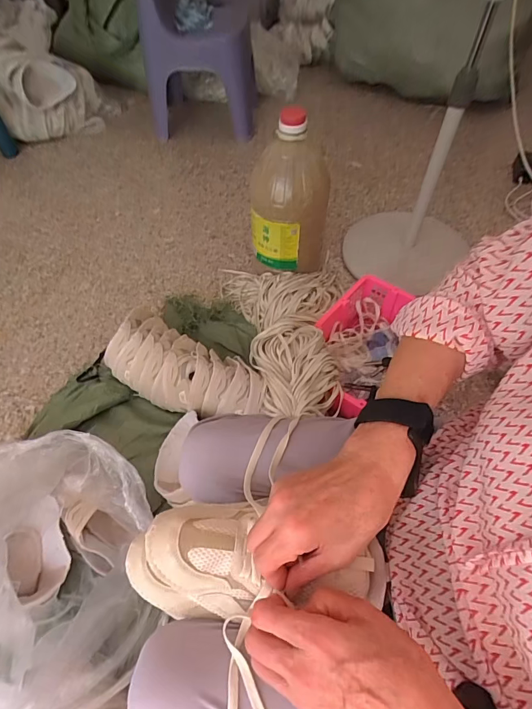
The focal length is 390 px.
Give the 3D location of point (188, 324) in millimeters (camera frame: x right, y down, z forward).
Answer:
(-210, -72, 1059)

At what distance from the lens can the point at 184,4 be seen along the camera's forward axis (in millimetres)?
1205

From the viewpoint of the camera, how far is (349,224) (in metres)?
1.62

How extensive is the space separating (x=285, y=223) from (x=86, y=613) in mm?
972

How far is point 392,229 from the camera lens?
140.6 centimetres

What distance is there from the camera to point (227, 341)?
106.5cm

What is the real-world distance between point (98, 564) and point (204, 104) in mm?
1817

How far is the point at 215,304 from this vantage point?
1163mm

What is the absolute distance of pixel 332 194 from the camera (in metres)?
1.77

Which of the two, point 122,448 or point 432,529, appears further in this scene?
point 122,448

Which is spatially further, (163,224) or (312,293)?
(163,224)

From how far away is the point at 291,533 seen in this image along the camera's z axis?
0.26 meters

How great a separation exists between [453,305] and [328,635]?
0.28m

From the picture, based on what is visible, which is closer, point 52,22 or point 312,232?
point 312,232

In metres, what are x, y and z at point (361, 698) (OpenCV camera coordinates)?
(0.059, 0.212, 0.216)

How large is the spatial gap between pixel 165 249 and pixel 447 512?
1.17 metres

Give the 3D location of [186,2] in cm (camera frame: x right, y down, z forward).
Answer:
(-22.2, -96.0, 120.1)

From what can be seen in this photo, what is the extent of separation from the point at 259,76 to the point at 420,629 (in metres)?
2.21

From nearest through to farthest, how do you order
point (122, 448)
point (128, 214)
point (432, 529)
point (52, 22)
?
point (432, 529) → point (122, 448) → point (128, 214) → point (52, 22)

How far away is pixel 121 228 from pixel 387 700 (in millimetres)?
1360

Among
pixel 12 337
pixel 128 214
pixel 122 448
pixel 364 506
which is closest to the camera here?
pixel 364 506

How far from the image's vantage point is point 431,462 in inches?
14.77

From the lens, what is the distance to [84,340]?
3.447 feet
